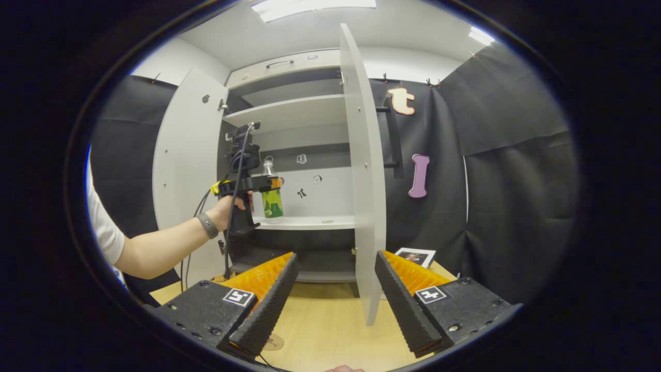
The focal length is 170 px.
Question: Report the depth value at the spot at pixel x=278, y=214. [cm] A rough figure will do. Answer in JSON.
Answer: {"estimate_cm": 52}

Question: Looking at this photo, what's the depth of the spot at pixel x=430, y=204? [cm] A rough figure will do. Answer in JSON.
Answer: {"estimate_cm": 93}

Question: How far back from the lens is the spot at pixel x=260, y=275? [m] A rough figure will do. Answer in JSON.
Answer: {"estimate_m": 0.10}

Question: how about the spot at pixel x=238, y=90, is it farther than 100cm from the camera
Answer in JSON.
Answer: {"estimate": false}

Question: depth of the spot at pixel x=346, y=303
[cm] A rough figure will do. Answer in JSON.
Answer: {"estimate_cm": 45}

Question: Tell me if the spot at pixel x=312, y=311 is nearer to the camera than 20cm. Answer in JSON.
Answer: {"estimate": false}

